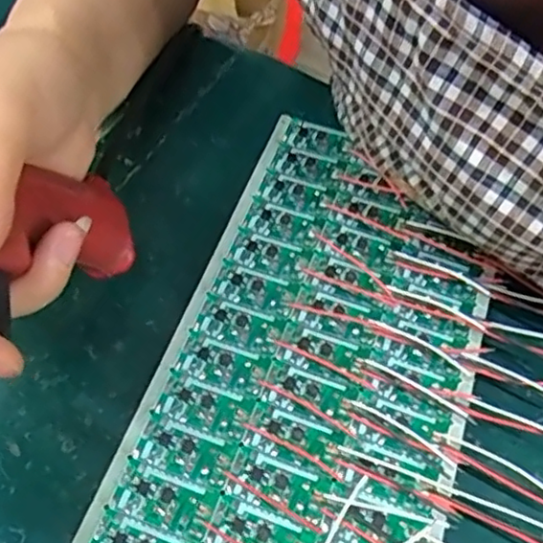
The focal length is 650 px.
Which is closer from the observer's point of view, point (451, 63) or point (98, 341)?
point (451, 63)

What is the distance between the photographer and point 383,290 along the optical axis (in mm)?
279

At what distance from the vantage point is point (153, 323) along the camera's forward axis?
268 millimetres

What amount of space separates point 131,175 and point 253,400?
0.444 ft

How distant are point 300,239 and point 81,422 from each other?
0.122 metres

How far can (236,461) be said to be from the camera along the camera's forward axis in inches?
8.89

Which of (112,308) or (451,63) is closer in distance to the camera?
(451,63)

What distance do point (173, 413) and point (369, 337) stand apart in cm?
8.5

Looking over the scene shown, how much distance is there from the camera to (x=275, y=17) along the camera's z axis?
127.9cm

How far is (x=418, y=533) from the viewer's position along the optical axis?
22.0 centimetres

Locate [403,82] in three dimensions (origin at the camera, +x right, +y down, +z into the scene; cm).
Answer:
(4.6, -6.6, 24.8)

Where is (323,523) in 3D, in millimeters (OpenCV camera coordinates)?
(17, 87, 217)

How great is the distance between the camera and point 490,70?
0.219 meters

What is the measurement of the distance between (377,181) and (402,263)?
4.6 centimetres

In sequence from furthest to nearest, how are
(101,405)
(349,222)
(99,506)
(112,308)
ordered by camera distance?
(349,222), (112,308), (101,405), (99,506)

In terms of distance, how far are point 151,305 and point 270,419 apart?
0.242 ft

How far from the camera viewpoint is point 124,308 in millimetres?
270

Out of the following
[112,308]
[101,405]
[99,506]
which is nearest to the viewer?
[99,506]

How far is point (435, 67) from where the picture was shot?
0.231 meters

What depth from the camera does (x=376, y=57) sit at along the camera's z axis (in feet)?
0.821

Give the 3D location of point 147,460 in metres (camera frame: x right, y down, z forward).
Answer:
(-0.045, 0.068, 0.222)

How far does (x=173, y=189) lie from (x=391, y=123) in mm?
109
